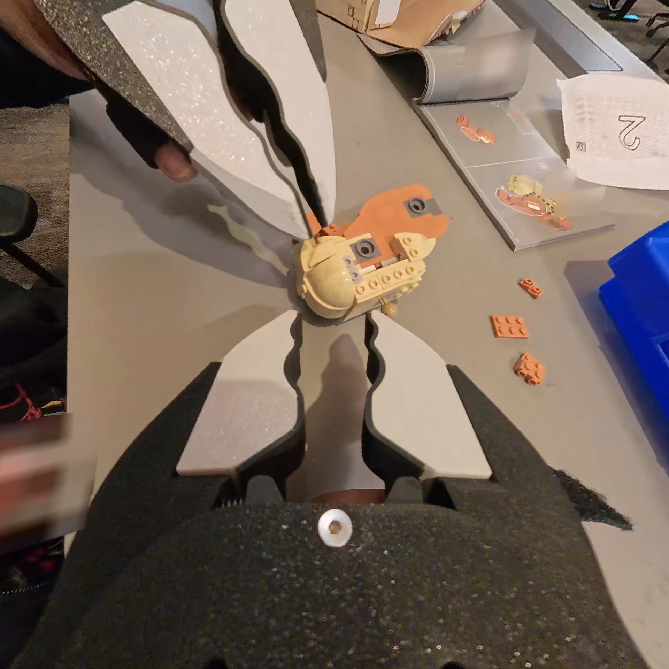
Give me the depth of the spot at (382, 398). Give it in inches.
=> Roughly 3.2 inches.
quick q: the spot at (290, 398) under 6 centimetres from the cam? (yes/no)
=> no
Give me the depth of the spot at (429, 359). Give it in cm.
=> Estimated at 9.7 centimetres.
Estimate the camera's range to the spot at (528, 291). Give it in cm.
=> Roughly 21.5 centimetres.
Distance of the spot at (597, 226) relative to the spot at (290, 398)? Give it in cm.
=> ~32.8 centimetres
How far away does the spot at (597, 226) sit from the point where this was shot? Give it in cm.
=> About 25.6 centimetres from the camera.
